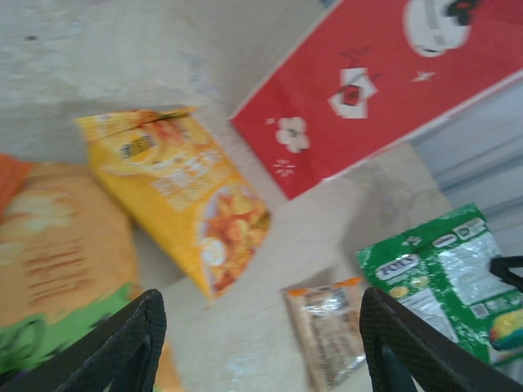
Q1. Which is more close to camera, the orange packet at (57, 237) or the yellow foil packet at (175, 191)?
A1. orange packet

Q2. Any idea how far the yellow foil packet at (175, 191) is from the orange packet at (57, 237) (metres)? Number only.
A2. 0.076

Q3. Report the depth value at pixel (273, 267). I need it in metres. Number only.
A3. 0.297

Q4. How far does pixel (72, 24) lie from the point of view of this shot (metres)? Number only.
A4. 0.281

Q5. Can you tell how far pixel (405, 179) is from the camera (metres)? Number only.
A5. 0.509

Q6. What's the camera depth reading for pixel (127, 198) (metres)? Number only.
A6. 0.201

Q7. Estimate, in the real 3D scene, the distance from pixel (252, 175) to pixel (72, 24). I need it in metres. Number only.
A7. 0.212

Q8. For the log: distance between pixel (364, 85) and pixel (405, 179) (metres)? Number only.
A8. 0.315

